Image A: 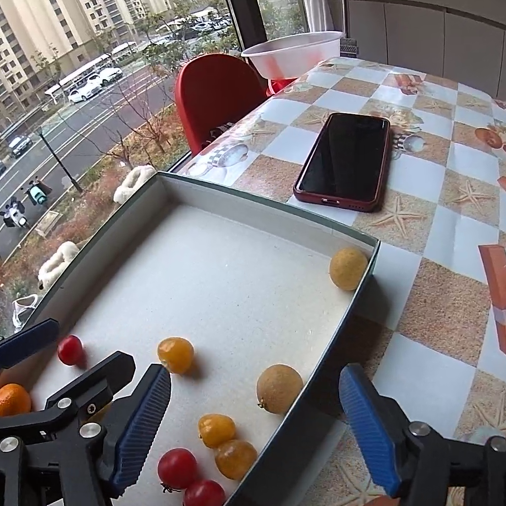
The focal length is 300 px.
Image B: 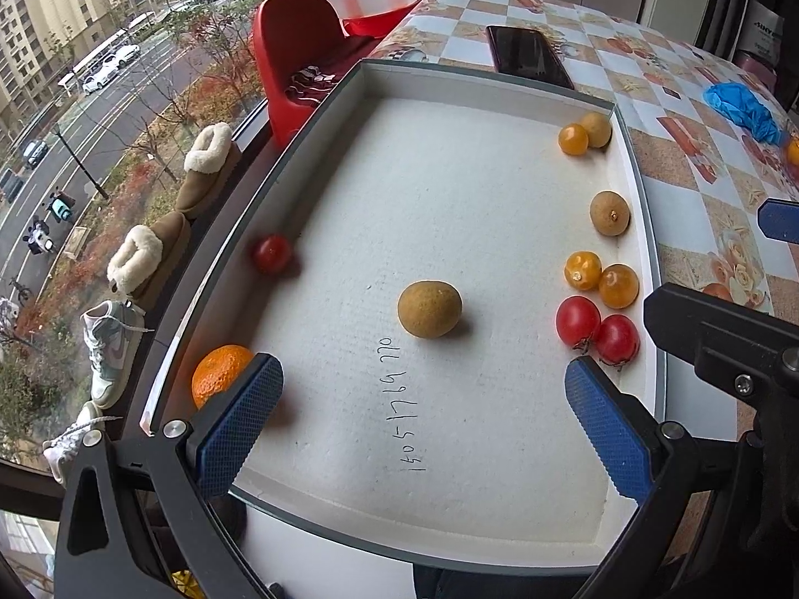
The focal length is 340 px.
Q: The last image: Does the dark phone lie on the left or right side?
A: Right
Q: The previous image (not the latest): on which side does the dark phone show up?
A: Right
